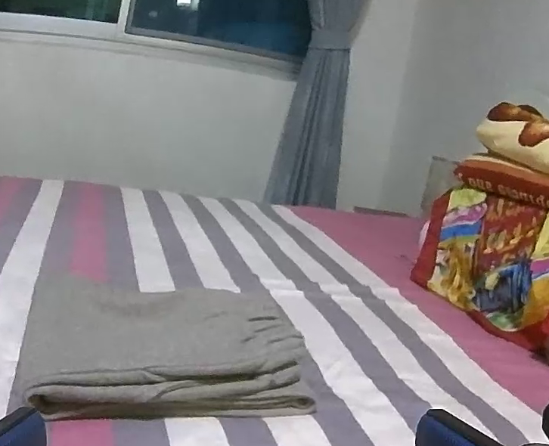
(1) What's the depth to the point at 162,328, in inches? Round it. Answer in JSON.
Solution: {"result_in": 28}
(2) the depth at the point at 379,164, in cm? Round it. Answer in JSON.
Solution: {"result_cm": 249}
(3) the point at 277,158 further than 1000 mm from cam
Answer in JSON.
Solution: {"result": true}
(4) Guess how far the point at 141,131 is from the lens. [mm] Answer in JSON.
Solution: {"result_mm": 2104}
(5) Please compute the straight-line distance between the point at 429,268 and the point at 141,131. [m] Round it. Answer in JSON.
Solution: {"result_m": 1.33}
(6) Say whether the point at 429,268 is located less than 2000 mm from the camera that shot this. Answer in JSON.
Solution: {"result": true}
